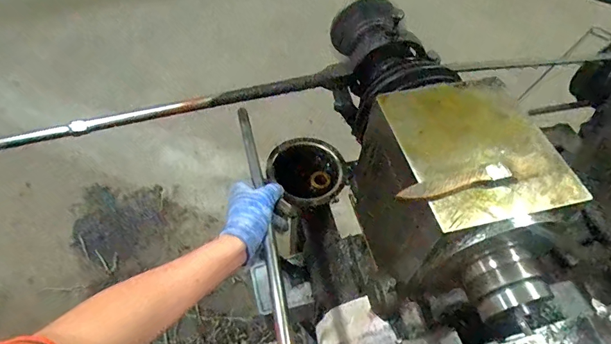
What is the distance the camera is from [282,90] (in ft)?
1.865

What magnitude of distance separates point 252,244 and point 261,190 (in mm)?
69

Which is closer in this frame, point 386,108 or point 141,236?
point 386,108

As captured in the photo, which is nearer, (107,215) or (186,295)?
(186,295)

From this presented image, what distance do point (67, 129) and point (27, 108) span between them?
76 mm

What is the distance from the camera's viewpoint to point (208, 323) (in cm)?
127.7

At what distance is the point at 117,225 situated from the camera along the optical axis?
1.432 m

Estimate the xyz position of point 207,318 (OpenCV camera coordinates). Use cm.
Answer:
(-31.5, 47.2, 128.9)

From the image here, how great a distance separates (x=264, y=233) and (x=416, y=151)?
0.702 ft

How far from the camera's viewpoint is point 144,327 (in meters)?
0.403

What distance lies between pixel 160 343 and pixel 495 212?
1.163 m

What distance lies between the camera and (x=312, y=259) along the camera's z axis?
0.695 metres

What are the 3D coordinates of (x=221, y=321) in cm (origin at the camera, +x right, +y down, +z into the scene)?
(-26.8, 47.8, 128.1)

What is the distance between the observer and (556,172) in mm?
385

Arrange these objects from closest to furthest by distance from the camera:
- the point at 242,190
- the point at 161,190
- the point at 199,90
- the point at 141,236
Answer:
the point at 242,190 → the point at 199,90 → the point at 141,236 → the point at 161,190

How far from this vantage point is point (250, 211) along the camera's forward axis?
0.500 m

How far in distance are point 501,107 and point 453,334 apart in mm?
258

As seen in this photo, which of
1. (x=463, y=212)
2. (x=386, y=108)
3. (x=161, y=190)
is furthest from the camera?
(x=161, y=190)

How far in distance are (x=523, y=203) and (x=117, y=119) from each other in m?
0.480

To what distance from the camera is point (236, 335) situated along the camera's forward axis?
1.215 metres

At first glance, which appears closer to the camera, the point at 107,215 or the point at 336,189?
the point at 336,189

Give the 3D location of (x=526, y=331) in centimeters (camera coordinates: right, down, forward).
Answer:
(19.9, 14.3, 36.0)

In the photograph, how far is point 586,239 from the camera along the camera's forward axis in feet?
1.856
